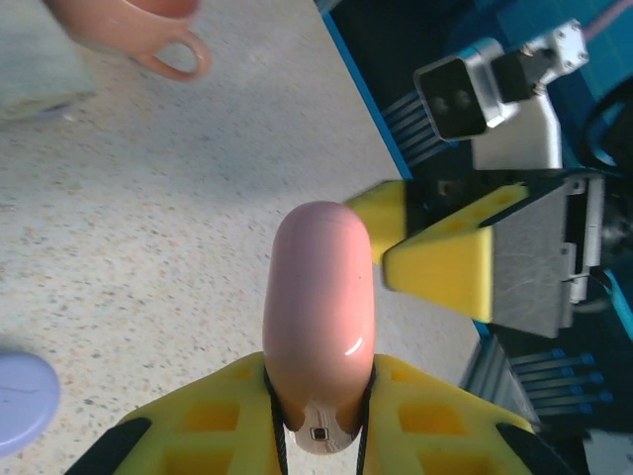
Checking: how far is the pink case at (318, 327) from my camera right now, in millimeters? 64 millimeters
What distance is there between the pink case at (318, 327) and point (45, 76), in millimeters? 258 millimeters
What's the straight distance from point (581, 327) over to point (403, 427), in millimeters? 743 millimeters
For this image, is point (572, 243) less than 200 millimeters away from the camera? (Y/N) Y
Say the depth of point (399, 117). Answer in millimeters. 731 millimeters
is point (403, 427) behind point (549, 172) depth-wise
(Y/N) N
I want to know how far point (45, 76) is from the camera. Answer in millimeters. 229 millimeters
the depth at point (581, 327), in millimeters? 652 millimeters
